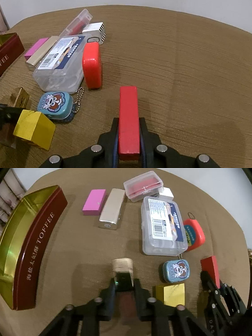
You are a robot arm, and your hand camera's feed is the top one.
To grasp the long red block at (129, 121), the gripper must open about 0.015 metres.
The long red block at (129, 121) has a depth from the camera of 0.097 metres.
